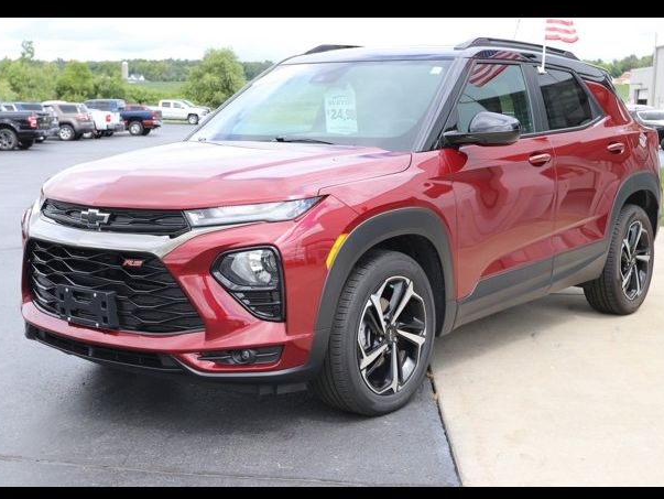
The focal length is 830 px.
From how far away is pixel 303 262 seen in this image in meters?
3.46

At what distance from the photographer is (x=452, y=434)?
3836 millimetres

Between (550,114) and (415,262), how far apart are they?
5.54 feet

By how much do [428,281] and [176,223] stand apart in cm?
145

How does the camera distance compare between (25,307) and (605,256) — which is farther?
(605,256)

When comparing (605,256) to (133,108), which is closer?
(605,256)

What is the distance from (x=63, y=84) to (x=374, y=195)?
8068 cm

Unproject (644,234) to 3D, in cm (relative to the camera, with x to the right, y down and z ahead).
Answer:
(229, -11, 605)

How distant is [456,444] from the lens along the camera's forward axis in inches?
147

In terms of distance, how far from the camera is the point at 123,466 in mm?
3489

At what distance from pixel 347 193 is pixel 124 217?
38.0 inches

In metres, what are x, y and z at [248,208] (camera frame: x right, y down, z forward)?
(-0.35, -0.17, 3.45)

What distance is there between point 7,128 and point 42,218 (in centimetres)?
2580

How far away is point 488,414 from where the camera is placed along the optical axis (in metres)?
4.08

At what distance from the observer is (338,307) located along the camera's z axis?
12.2ft

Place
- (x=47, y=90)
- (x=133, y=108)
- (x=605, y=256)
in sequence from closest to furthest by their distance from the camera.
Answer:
(x=605, y=256) < (x=133, y=108) < (x=47, y=90)

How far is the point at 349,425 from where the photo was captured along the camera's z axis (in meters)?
3.95

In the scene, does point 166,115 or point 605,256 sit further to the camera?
point 166,115

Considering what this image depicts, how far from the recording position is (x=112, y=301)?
3.54 metres

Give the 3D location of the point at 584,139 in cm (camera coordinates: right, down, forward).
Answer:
(161, -70, 527)

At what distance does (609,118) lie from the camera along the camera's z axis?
570 cm

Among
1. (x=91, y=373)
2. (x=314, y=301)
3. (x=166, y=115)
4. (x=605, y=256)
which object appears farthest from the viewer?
(x=166, y=115)

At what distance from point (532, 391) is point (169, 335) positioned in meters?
2.00
